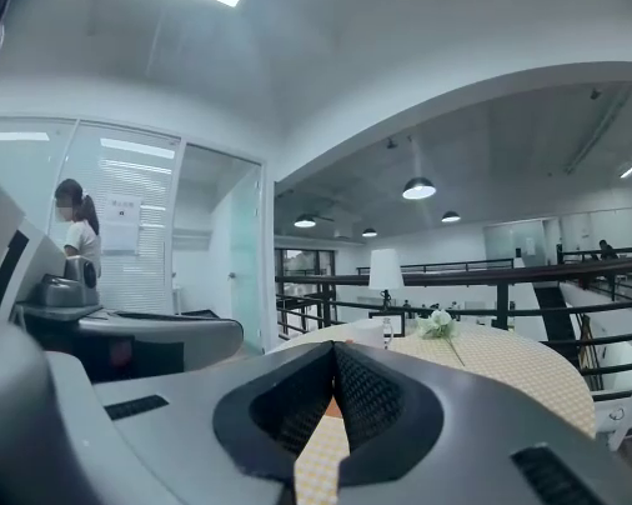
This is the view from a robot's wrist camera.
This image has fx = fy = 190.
Operator: What's the distance to the surface at (466, 359) from the camera position?
Robot: 0.43 meters
Operator: How far away from the viewer does the surface at (493, 255) sit?
Robot: 4.04 meters
Operator: Which of the surface at (259, 238) and the surface at (440, 298) is the camera farther from?
Robot: The surface at (440, 298)
Operator: Compute the depth of the surface at (493, 315) in camera coordinates.
Robot: 0.74 meters
